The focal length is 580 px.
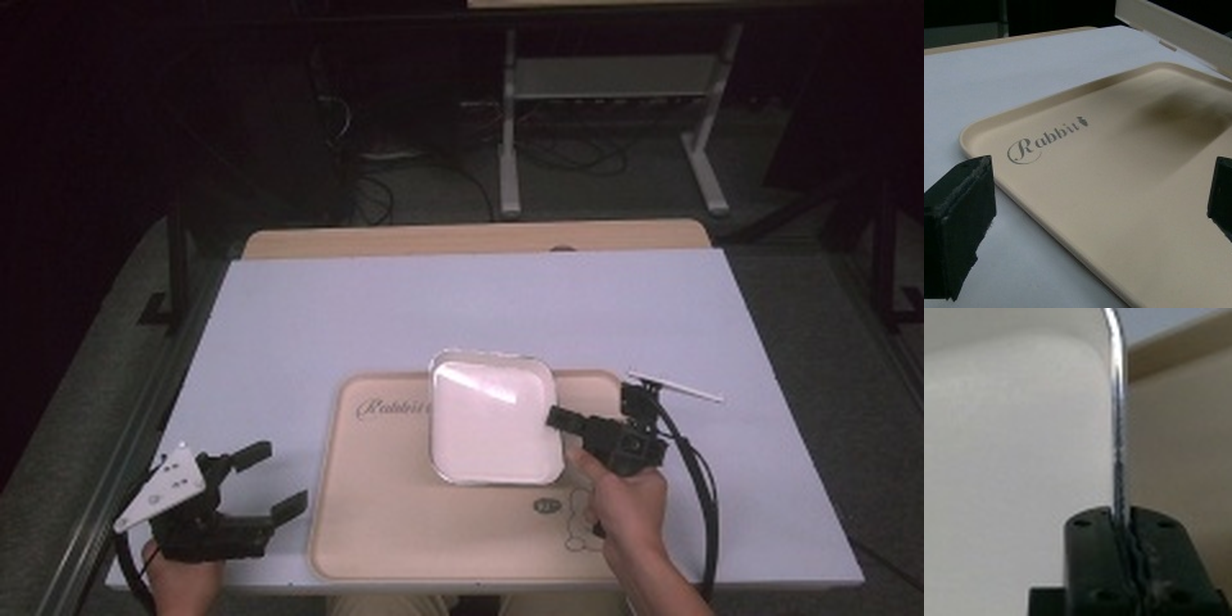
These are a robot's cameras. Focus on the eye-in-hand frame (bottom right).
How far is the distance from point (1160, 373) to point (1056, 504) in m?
0.075

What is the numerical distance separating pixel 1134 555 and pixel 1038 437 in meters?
0.084

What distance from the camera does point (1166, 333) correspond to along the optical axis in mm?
202

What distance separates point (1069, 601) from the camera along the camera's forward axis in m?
0.077

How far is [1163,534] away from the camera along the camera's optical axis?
9.5cm

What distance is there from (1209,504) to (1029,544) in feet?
0.183

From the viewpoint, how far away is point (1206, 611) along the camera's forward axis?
0.073m

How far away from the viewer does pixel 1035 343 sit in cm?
17.9

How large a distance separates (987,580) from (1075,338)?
0.242 ft

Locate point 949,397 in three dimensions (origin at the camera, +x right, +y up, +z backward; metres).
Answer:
(-0.042, 0.021, -0.190)

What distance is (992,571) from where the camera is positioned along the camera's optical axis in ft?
0.530

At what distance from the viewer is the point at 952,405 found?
0.618 ft

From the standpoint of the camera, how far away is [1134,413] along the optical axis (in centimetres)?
21.3

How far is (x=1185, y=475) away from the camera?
18.6cm

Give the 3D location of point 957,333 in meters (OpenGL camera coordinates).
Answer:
(-0.038, 0.040, -0.184)

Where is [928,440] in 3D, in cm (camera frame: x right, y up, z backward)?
(-4.9, 0.7, -18.9)

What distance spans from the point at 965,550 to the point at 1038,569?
26 millimetres
